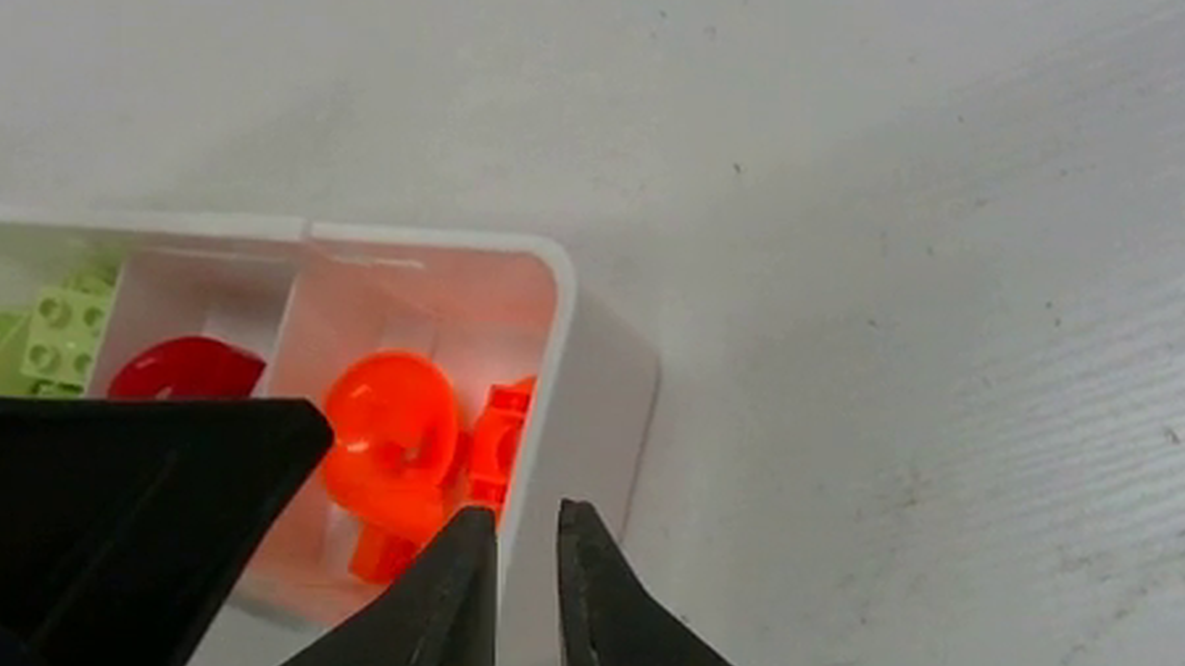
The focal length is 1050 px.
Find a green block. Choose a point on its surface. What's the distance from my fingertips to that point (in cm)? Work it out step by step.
Where the fingertips would meet: at (527, 526), depth ≈ 14.9 cm
Green block: at (64, 338), depth ≈ 35.3 cm
Forward = object depth - fingertip depth = 35.3 - 14.9 = 20.4 cm
Right of the fingertips ≈ -16.5 cm
Down from the fingertips ≈ -3.8 cm
Straight-line distance = √(forward² + right² + down²) = √(20.4² + (-16.5)² + (-3.8)²) = 26.5 cm
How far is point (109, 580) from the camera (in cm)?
18.1
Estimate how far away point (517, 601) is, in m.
0.218
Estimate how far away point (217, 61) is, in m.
0.419
